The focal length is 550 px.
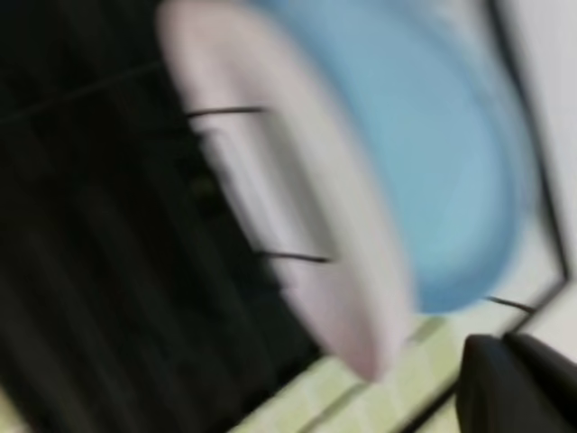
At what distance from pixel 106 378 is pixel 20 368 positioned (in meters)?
0.054

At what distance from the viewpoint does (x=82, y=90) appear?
0.323 m

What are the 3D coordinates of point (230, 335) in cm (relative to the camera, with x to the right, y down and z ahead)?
(-3.5, 7.4, 39.6)

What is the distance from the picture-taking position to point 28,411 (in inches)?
12.66

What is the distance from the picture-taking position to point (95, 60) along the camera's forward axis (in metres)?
0.326

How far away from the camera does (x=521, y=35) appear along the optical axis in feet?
1.463

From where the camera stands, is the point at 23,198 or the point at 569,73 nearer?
the point at 23,198

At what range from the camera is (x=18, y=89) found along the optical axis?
30.3 centimetres

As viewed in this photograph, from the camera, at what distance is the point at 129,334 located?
352 millimetres

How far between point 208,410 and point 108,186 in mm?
177

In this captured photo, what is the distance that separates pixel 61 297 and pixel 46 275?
0.052 feet

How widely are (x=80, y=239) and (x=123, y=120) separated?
0.077 metres

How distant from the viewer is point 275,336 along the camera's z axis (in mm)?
420

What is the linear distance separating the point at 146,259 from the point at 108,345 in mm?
58

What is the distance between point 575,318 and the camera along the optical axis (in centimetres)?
51.2

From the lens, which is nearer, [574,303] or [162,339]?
[162,339]

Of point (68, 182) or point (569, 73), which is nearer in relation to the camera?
point (68, 182)

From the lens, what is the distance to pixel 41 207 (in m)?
0.314

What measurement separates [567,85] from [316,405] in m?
0.350

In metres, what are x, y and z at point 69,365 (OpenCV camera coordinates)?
(-0.126, 0.080, 0.332)

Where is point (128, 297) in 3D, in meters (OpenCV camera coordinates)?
(-0.095, 0.041, 0.349)
